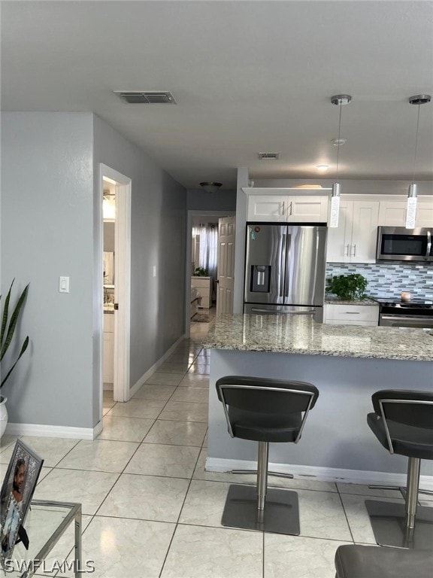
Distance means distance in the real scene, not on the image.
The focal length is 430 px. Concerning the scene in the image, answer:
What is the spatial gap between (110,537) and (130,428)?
1.38m

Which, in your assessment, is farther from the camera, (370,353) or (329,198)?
(329,198)

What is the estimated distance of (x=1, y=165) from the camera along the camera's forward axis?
10.6ft

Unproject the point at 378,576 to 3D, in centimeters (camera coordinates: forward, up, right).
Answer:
(133, -90, 51)

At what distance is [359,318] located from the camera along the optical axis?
5.06 m

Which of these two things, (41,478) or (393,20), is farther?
(41,478)

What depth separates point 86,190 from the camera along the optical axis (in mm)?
3176

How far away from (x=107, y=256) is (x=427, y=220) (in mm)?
3800

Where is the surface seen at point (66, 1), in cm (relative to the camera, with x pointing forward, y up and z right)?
(170, 114, -60)

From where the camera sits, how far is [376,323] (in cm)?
505

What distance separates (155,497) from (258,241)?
3175mm

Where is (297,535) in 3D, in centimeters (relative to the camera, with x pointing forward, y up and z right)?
(227, -131, 43)

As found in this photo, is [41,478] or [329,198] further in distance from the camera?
[329,198]

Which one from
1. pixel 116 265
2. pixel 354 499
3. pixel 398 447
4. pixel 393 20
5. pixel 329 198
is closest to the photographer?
pixel 393 20

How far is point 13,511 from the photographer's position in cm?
135

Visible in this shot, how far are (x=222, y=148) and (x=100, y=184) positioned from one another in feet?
4.44

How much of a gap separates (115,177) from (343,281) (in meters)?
3.08

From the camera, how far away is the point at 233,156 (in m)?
4.46

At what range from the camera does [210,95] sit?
2658mm

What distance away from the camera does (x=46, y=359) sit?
3340 mm

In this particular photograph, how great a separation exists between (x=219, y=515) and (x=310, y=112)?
263cm

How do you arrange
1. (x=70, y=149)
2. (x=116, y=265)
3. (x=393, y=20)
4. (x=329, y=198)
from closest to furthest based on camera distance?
(x=393, y=20) < (x=70, y=149) < (x=116, y=265) < (x=329, y=198)

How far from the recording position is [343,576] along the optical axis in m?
1.36
